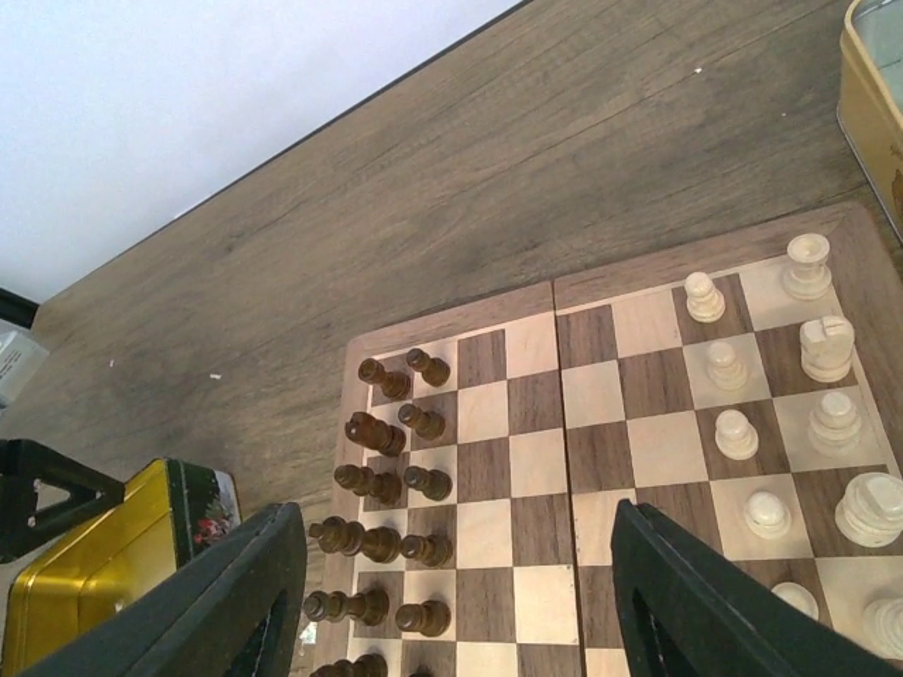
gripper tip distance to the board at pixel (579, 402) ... 0.181 m
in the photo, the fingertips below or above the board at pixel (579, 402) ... Below
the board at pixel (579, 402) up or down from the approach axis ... Down
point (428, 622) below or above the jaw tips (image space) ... Below
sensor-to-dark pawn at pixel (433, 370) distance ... 0.305 m
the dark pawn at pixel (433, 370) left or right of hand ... Left
